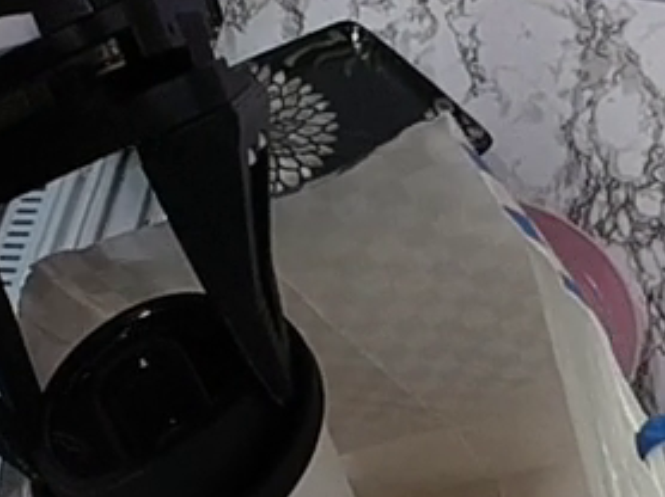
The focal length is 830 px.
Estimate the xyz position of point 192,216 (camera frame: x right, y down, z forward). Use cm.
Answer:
(-2.9, -0.7, 16.9)

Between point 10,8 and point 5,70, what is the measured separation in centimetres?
1.3

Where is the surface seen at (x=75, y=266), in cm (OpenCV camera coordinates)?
(-8.3, 0.5, 26.0)

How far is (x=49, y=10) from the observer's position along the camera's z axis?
165mm

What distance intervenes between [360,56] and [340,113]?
0.07 m

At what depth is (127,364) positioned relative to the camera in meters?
0.21

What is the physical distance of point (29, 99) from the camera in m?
0.16

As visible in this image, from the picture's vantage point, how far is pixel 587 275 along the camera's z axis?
543 millimetres

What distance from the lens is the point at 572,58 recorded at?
719 millimetres

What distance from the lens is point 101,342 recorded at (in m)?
0.22

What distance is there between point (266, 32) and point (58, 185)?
23.9 centimetres

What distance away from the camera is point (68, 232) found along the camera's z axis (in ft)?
1.93

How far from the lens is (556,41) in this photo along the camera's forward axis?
73.3cm

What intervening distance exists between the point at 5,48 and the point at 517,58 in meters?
0.62

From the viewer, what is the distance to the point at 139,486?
0.18m

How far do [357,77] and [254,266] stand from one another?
20.28 inches

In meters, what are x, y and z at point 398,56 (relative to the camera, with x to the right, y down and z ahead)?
(0.052, -0.159, 0.669)
